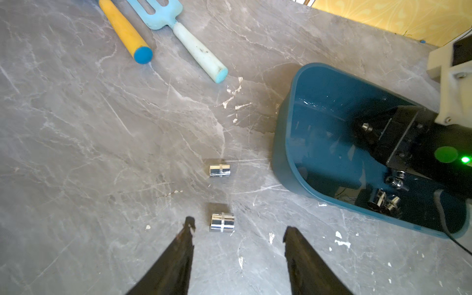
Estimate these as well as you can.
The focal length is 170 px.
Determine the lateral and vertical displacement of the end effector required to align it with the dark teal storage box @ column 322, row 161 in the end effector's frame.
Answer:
125 millimetres right and 44 millimetres down
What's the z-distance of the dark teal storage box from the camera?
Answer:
242 millimetres
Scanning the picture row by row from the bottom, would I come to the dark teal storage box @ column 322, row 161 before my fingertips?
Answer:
no
